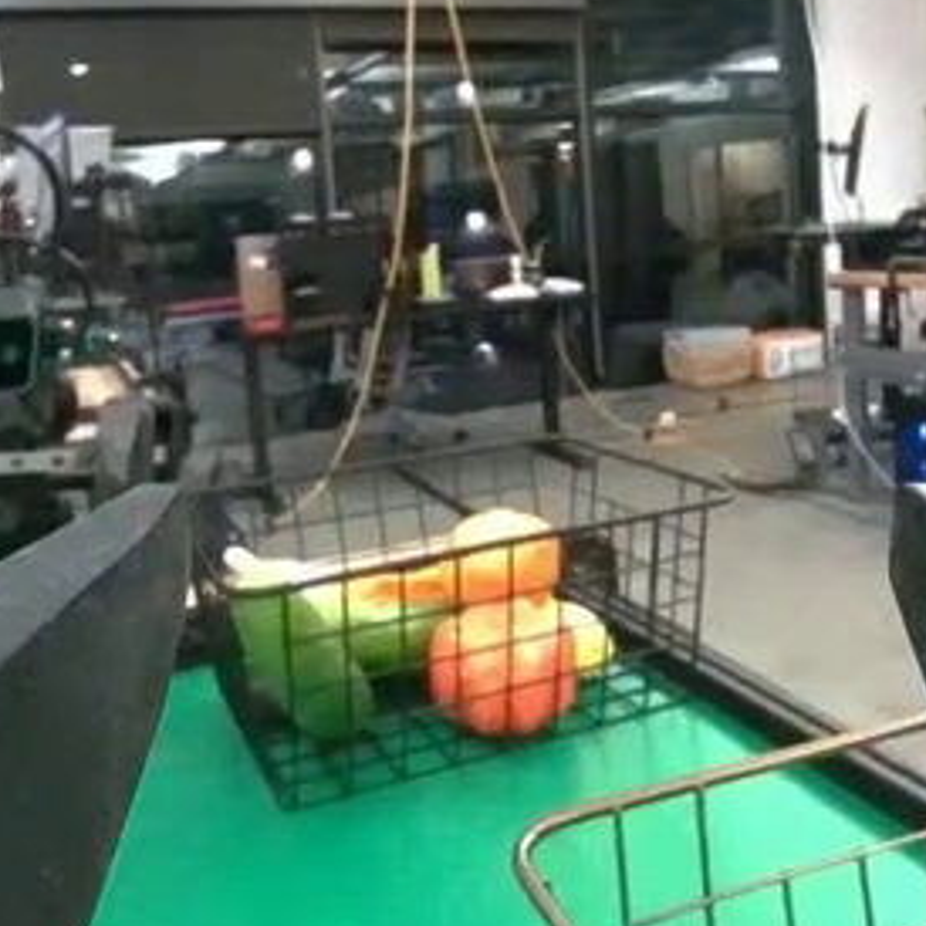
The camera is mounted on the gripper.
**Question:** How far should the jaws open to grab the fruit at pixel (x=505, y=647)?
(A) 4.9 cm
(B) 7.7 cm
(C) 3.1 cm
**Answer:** (B)

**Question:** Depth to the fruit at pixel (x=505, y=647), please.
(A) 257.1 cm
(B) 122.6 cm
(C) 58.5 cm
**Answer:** (C)

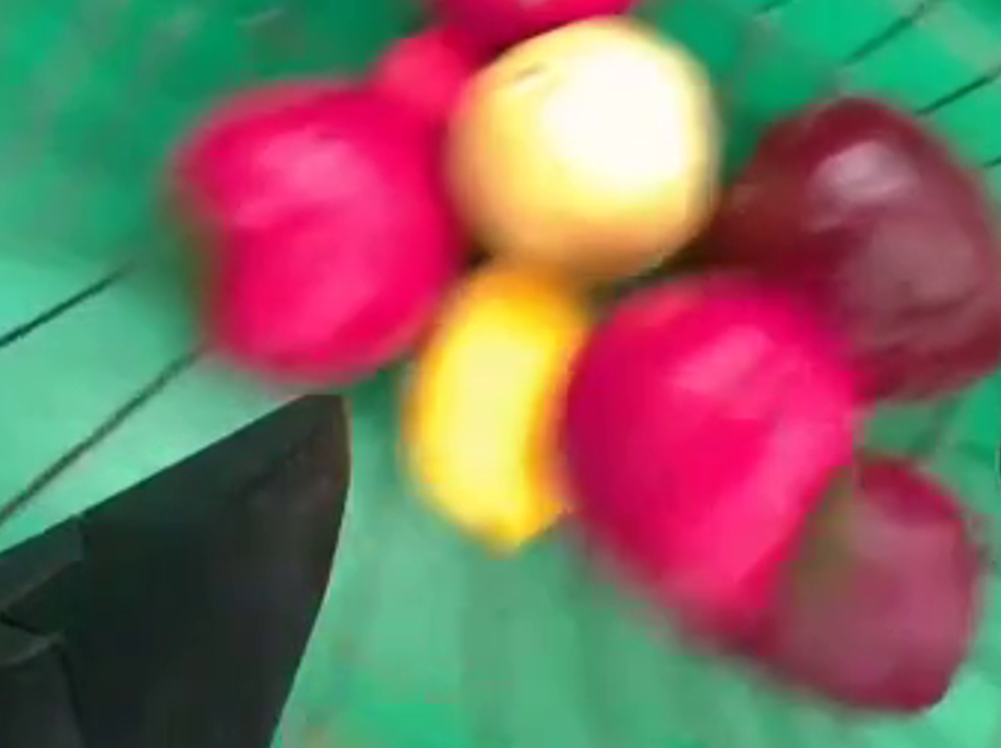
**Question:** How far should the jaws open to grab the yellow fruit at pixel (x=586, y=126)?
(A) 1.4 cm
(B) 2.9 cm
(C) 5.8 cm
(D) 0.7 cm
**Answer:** (C)

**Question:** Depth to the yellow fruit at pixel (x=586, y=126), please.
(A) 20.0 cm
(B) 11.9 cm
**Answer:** (A)

